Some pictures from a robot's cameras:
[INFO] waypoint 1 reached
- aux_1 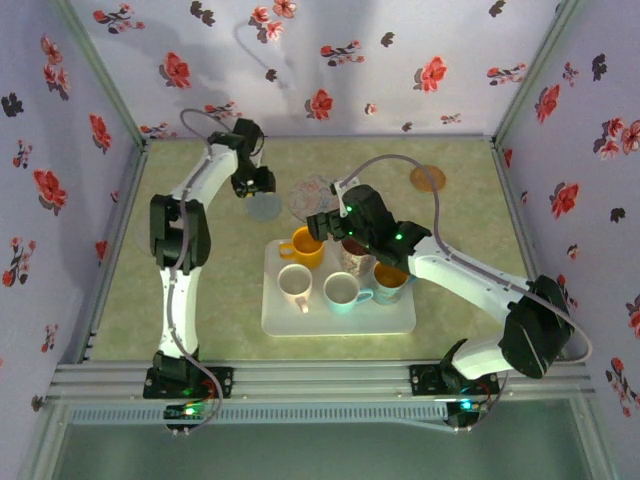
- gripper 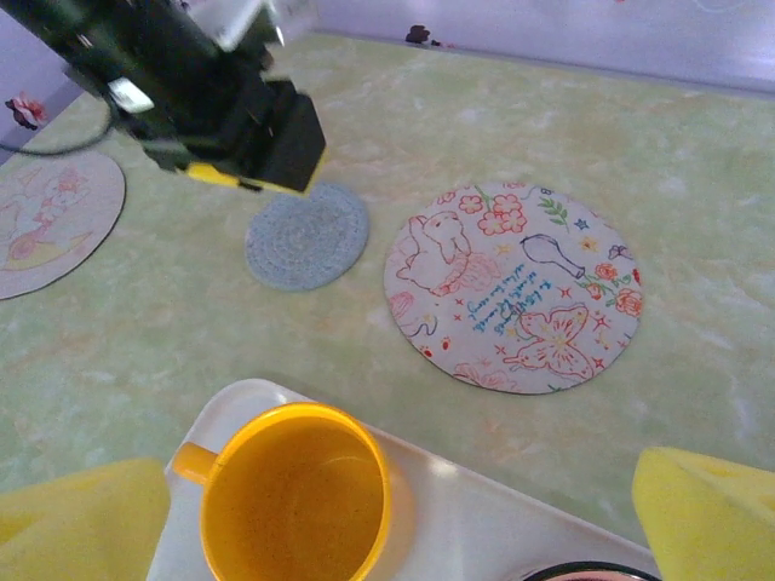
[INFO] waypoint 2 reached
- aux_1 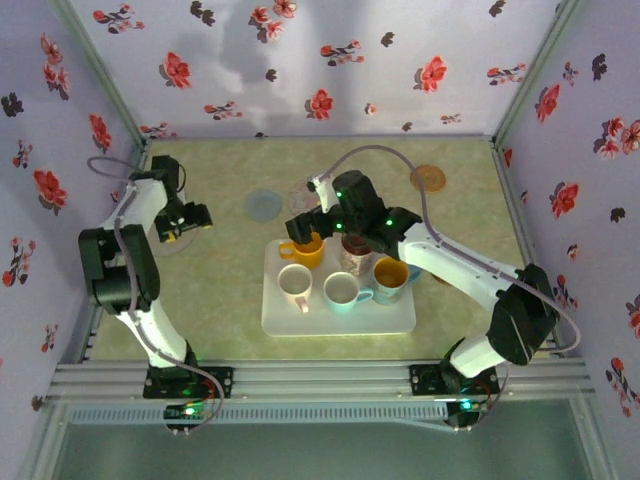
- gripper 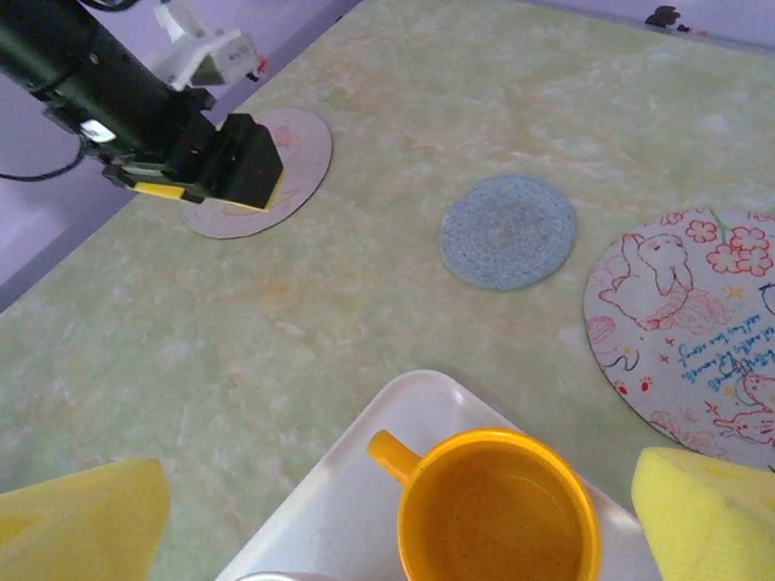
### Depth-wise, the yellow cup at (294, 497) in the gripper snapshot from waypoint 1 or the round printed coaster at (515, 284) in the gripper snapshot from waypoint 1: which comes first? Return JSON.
{"answer": "yellow cup"}

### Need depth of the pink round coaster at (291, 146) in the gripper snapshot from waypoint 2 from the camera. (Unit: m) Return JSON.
{"answer_m": 0.504}

